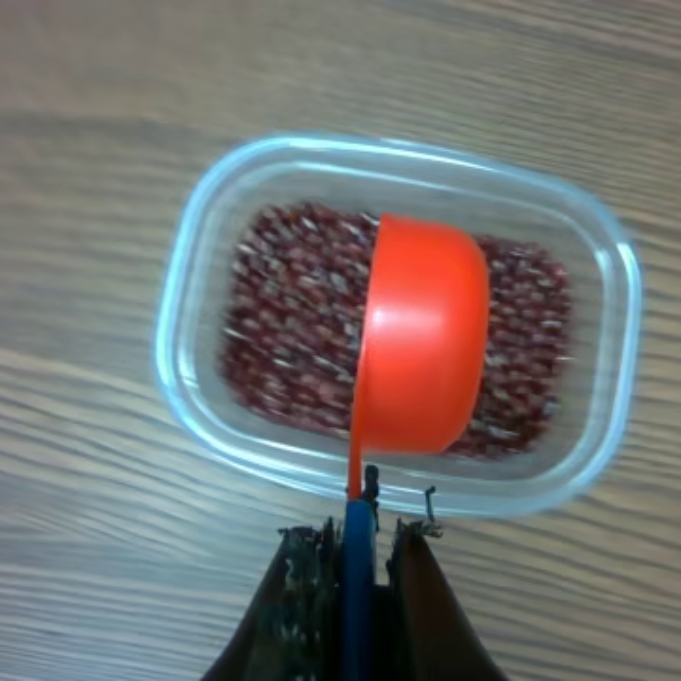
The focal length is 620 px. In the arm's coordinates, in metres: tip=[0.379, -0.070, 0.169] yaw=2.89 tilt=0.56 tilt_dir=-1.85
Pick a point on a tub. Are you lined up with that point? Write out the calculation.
Tub: pixel (195, 256)
Going straight down, the gripper lands at: (368, 469)
Gap right in the image ~ -0.060 m
Gap up in the image ~ 0.076 m
Image right, in the arm's axes = (cos(yaw), sin(yaw)) = (cos(2.89), sin(2.89)) = (-0.969, 0.249)
Image up, in the arm's axes = (-sin(yaw), cos(yaw)) = (-0.249, -0.969)
Move = gap right * image right + gap up * image up = -0.060 * (-0.969, 0.249) + 0.076 * (-0.249, -0.969) = (0.039, -0.089) m
Goal = tip + move = (0.379, -0.070) + (0.039, -0.089) = (0.418, -0.159) m
Length of the move = sqrt(0.039**2 + (-0.089)**2) = 0.097 m
Lined up (within 0.02 m)? 0.097 >= 0.02, so no
